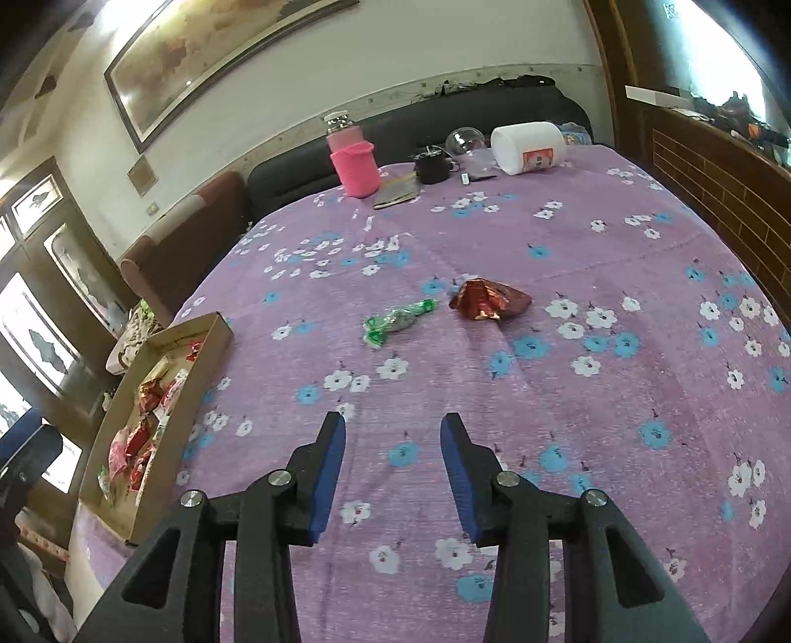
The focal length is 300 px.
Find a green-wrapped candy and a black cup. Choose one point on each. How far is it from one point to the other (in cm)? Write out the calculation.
Green-wrapped candy: at (398, 320), depth ≈ 26.3 cm
Black cup: at (431, 168), depth ≈ 48.3 cm
Offset across the image ≈ 30.2 cm
Depth offset = 48.3 - 26.3 = 22.0 cm
Total distance = √(offset across the image² + depth offset²) = √(30.2² + 22.0²) = 37.4 cm
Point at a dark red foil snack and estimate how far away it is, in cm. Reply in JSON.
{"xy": [487, 299], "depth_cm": 22.9}
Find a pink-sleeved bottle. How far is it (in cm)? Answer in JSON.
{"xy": [354, 166], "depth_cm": 51.1}
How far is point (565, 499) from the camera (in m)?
0.07
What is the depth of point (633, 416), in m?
0.15
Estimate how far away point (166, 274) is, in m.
1.15
